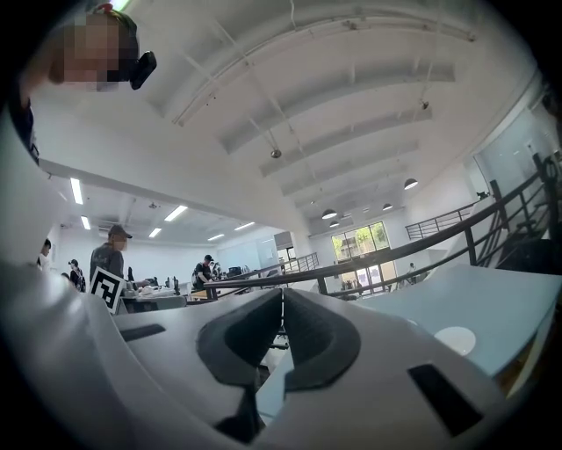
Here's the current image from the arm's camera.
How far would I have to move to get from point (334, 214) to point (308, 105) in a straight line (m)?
3.30
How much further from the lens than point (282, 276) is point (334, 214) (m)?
3.16
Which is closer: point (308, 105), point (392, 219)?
point (308, 105)
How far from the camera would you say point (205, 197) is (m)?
1.97
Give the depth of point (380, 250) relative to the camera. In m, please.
5.86
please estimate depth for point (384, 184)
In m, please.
5.29
